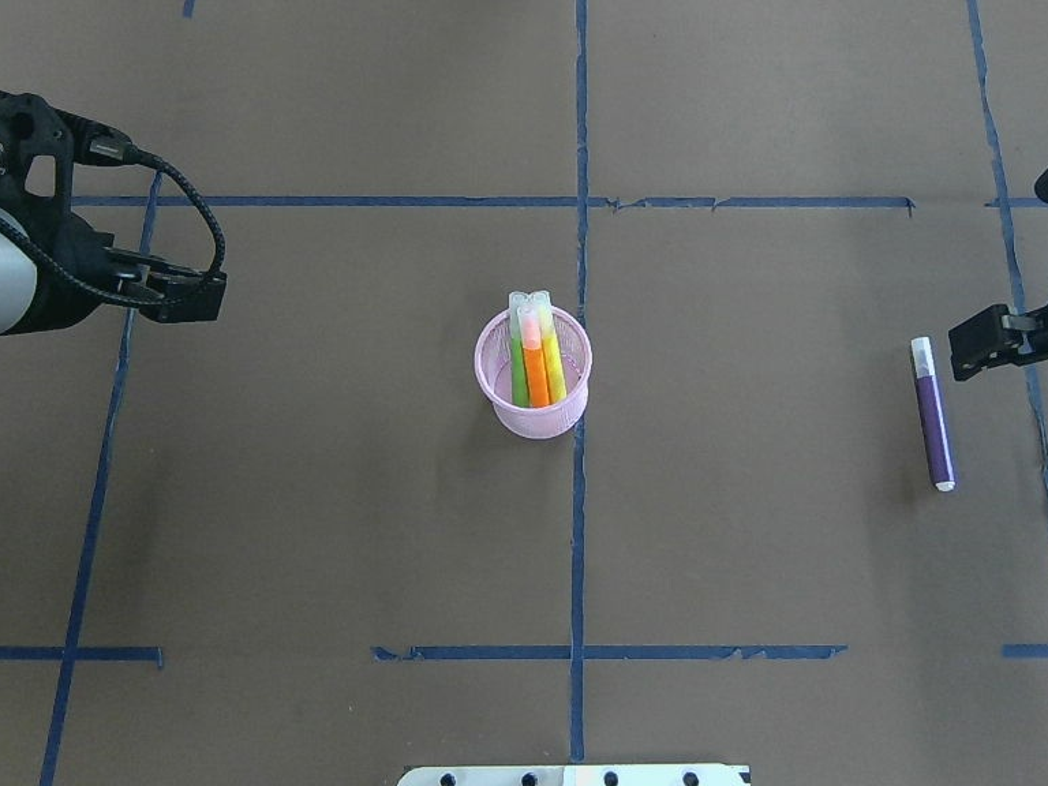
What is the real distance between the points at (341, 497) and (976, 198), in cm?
63.7
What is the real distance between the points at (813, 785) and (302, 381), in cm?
52.9
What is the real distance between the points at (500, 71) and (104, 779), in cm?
69.0
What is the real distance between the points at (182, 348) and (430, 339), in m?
0.218
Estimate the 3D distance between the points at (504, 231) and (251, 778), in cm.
49.0
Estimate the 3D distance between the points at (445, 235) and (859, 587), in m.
0.475
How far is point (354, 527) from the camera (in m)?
0.790
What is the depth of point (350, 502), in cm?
79.6
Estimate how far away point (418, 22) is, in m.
0.974
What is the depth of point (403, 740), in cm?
73.3
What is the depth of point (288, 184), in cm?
90.0
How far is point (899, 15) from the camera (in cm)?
97.7
